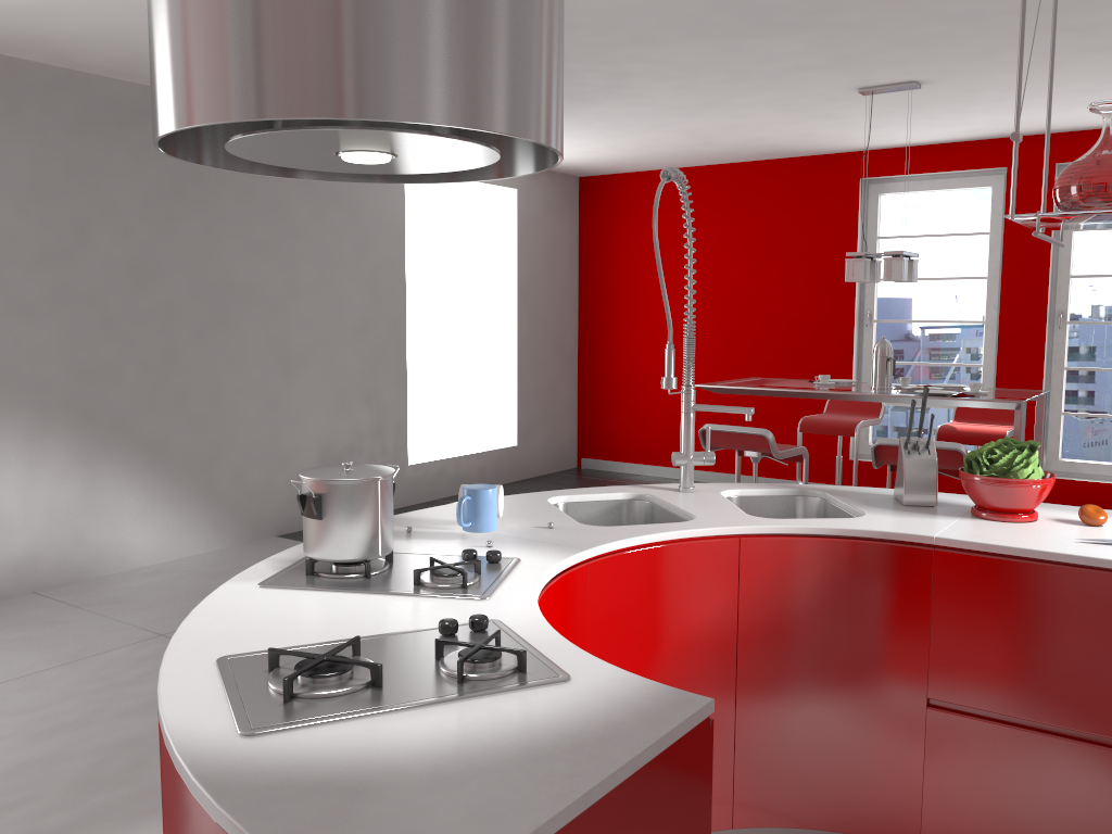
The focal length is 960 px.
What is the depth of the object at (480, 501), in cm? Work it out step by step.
Edge pixels: (457, 503), (503, 503)
Physical size ≈ 11.2 cm
Size in pixels = 503 - 457 = 46 px
Distance from the camera = focal length × physical size / size in pixels = 960 × 11.2 / 46 = 233.7 cm
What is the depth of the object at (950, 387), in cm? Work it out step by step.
Edge pixels: (927, 386), (968, 388)
Physical size ≈ 22.6 cm
Size in pixels = √((968 - 927)² + (388 - 386)²) = 41 px
Distance from the camera = focal length × physical size / size in pixels = 960 × 22.6 / 41 = 529.2 cm
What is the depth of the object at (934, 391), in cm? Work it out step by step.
Edge pixels: (913, 390), (962, 392)
Physical size ≈ 25.0 cm
Size in pixels = √((962 - 913)² + (392 - 390)²) = 49 px
Distance from the camera = focal length × physical size / size in pixels = 960 × 25.0 / 49 = 489.8 cm
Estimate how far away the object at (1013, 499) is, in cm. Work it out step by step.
Edge pixels: (959, 477), (1055, 481)
Physical size ≈ 24.7 cm
Size in pixels = √((1055 - 959)² + (481 - 477)²) = 96 px
Distance from the camera = focal length × physical size / size in pixels = 960 × 24.7 / 96 = 247.0 cm
